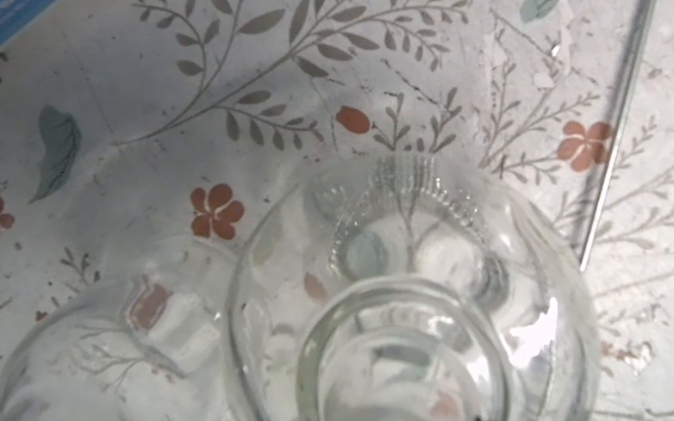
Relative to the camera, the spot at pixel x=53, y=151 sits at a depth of 7 inches.
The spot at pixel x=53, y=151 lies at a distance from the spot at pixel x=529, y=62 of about 5 inches.
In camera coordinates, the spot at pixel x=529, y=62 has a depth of 6 inches.
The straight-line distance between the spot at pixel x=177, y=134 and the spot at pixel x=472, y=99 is 3 inches.
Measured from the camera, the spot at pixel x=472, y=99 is 6 inches away.
